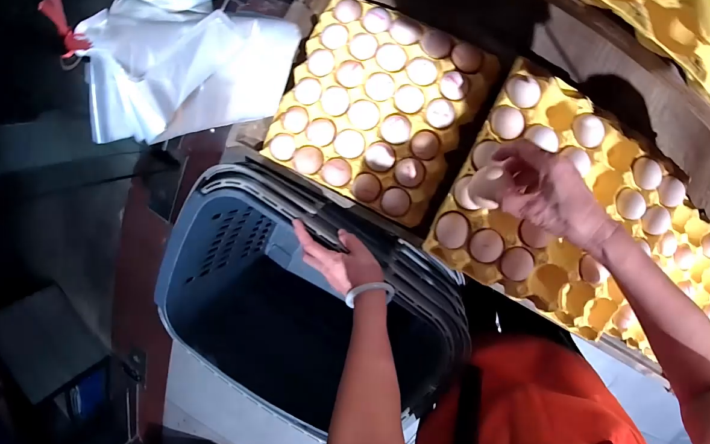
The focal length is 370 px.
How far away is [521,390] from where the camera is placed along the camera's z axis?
430mm

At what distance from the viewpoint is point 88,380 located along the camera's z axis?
1744 millimetres

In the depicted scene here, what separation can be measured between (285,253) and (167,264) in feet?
1.321

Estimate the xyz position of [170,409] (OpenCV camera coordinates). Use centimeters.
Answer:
(-113.3, 106.4, 178.8)

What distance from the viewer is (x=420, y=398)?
1.762 feet

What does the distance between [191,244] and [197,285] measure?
0.493ft

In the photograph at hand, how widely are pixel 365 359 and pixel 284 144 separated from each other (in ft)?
1.173

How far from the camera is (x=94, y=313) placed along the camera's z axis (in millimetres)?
1785

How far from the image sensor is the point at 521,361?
0.565m

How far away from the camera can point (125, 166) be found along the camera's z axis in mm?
1469

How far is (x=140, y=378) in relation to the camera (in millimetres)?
1779

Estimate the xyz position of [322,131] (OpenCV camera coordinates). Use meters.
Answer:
(-0.052, -0.142, 0.569)

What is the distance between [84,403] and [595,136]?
9.426 feet

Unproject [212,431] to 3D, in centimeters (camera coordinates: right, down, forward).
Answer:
(-83.2, 114.0, 171.9)

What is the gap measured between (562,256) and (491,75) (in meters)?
0.282

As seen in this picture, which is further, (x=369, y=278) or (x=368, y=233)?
(x=368, y=233)

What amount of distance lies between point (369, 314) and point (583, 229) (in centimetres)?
27.7

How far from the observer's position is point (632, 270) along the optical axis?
0.243 m

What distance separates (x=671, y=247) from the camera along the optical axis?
0.452m
